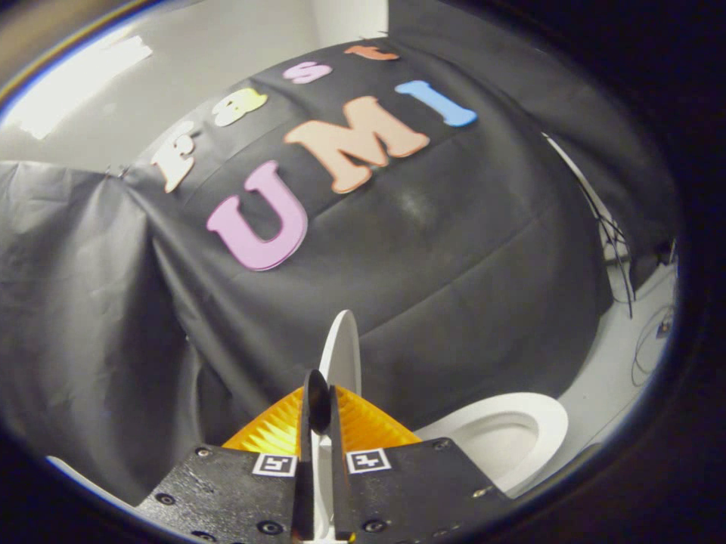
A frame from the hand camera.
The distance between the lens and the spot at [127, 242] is 536 millimeters.
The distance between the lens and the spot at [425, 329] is 568 millimeters.
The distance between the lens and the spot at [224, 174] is 623 millimeters.
